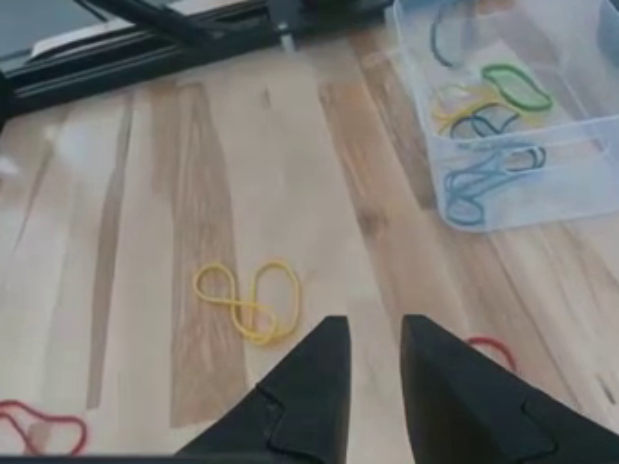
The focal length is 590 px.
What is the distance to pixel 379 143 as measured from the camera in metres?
0.460

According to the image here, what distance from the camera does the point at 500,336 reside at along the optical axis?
12.68 inches

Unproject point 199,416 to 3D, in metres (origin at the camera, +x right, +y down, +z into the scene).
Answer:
(-0.061, 0.103, 0.328)

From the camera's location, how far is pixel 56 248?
45.4cm

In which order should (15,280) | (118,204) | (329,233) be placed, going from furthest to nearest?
1. (118,204)
2. (15,280)
3. (329,233)

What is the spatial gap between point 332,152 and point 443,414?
396mm

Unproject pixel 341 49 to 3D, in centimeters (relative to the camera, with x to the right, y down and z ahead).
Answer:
(3.2, -17.7, 57.2)

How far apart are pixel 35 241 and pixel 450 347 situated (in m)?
0.446

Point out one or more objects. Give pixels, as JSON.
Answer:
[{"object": "yellow band", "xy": [249, 300]}, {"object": "bin", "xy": [489, 136]}]

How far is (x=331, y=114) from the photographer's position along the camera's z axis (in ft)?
1.646

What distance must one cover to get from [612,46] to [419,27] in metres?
0.210

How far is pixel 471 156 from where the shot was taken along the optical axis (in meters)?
0.336

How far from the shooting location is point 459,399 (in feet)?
0.239

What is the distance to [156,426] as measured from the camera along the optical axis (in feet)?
1.081

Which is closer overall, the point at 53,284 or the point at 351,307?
the point at 351,307

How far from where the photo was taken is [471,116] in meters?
0.457

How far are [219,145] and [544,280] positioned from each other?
0.287m

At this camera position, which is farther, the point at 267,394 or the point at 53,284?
the point at 53,284
